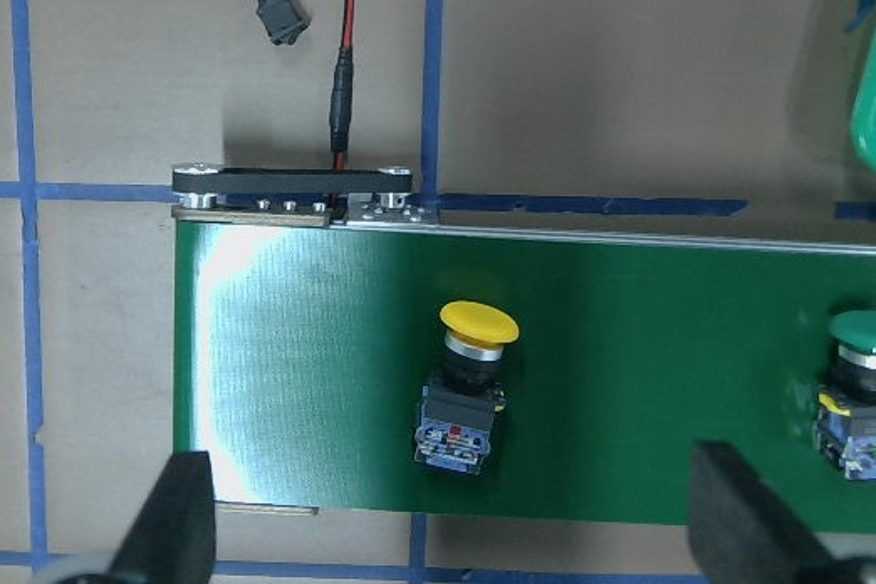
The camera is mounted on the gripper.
how much further forward from the gripper tips to the green button at (x=870, y=331)
A. 21.3cm
B. 41.8cm
C. 10.9cm
D. 82.0cm
Answer: A
The green button at (x=870, y=331) is on the left or the right of the end effector?
A. left
B. right
Answer: B
fingers to the yellow button at (x=482, y=324) how far
A. 22.0cm
B. 14.1cm
Answer: A
